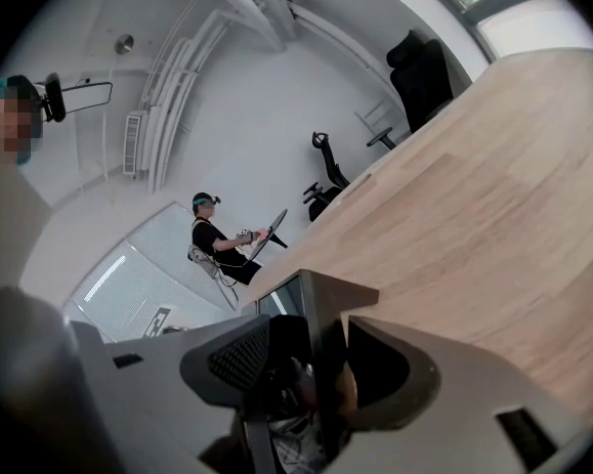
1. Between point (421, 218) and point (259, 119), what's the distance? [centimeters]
221 centimeters
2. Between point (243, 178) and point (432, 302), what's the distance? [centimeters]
240 centimeters
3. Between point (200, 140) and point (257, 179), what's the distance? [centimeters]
110 centimeters
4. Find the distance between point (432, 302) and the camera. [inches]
4 inches
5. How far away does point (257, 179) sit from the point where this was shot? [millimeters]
2109 millimeters
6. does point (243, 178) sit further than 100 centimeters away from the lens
yes
